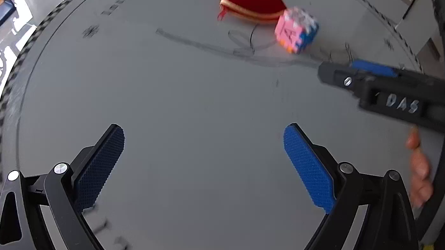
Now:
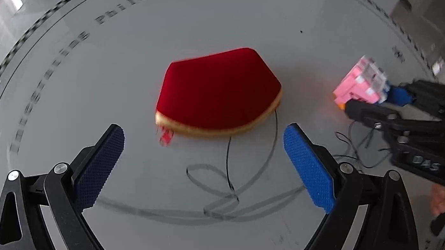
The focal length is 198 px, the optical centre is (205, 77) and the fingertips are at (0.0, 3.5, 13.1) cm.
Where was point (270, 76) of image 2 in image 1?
[284, 4]
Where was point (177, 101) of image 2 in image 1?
out of view
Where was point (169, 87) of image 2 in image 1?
out of view
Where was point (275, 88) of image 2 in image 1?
[285, 8]
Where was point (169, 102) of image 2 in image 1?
out of view
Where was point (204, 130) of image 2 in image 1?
[250, 11]
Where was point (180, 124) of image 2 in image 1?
[236, 5]
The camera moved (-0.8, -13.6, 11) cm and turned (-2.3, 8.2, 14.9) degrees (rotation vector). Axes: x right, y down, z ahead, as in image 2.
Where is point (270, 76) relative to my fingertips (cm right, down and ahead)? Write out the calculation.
Match in image 1: (284, 4)
Lens distortion: too large to triangulate
Estimated depth ≈ 14.9 cm
Right of the camera ≈ 5.1 cm
Down from the camera ≈ 0.0 cm
Offset = (right, down, depth) − fingertips = (5.1, 0.0, 14.9) − (0.0, 3.5, 13.1) = (5.1, -3.5, 1.8) cm
Between the fingers? no
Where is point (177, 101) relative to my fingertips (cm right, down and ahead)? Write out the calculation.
Match in image 1: out of view, so can't triangulate
Estimated depth ≈ 13.4 cm
Right of the camera = (x − centre x) × depth / focal length = (177 − 205) × 13.4 / 198 = -1.9 cm
Down from the camera = (y − centre y) × depth / focal length = (101 − 77) × 13.4 / 198 = 1.6 cm
Offset = (right, down, depth) − fingertips = (-1.9, 1.6, 13.4) − (0.0, 3.5, 13.1) = (-1.9, -1.9, 0.3) cm
Between the fingers? maybe
